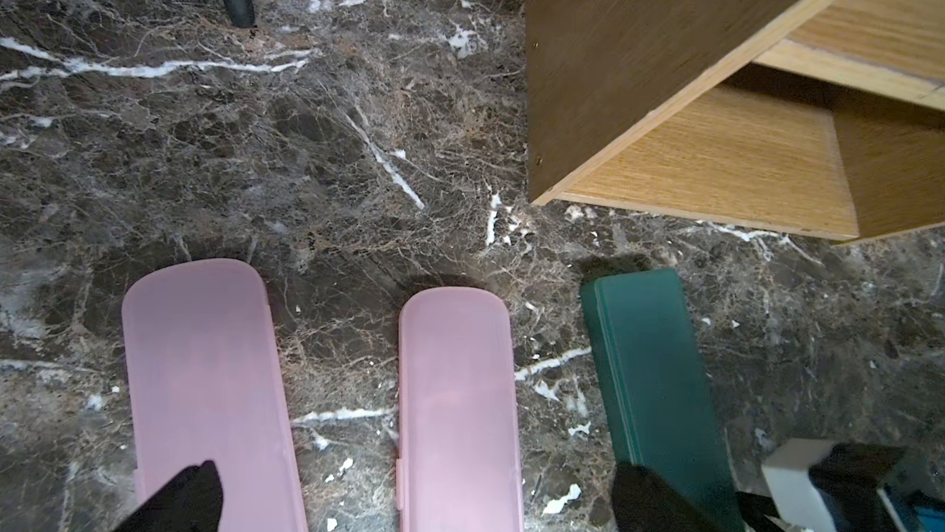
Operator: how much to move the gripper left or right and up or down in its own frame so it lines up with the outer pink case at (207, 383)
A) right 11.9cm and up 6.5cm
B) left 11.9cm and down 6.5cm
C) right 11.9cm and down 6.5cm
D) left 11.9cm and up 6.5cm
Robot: B
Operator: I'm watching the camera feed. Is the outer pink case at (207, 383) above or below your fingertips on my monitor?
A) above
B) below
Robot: A
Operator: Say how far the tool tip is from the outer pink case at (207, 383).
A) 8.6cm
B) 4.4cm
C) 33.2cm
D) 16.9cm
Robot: D
